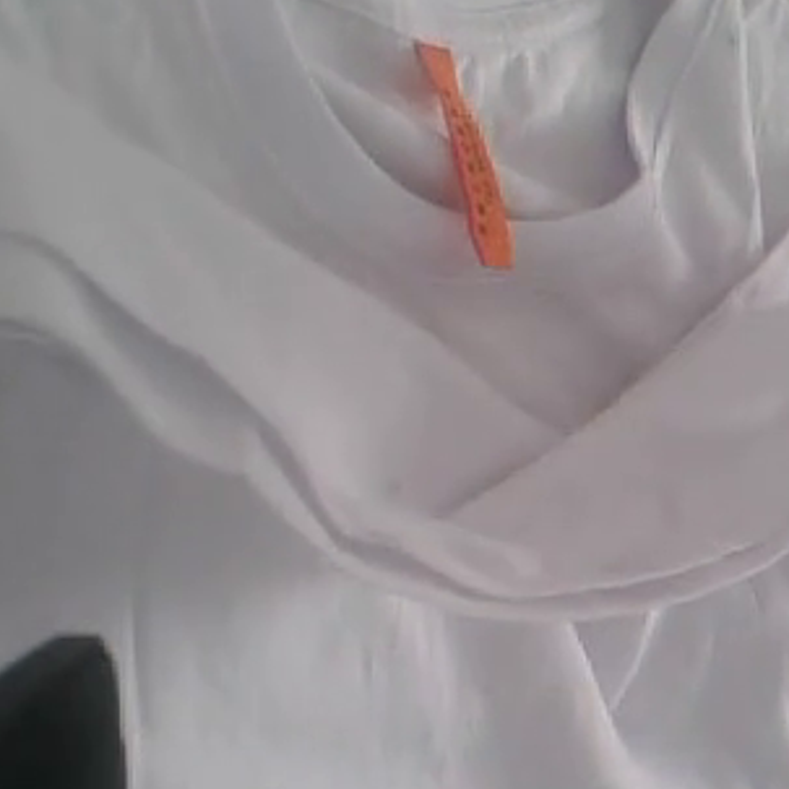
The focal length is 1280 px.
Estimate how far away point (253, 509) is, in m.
0.28
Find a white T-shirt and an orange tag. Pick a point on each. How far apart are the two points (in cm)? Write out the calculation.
White T-shirt: pixel (503, 574), depth ≈ 31.9 cm
Orange tag: pixel (488, 214), depth ≈ 30.6 cm
Difference across the image ≈ 8.7 cm
Depth difference = 31.9 − 30.6 = 1.3 cm
Total distance = √(difference across the image² + depth difference²) = √(8.7² + 1.3²) = 8.8 cm
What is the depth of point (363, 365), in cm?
28.8
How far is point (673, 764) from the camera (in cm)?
41.3
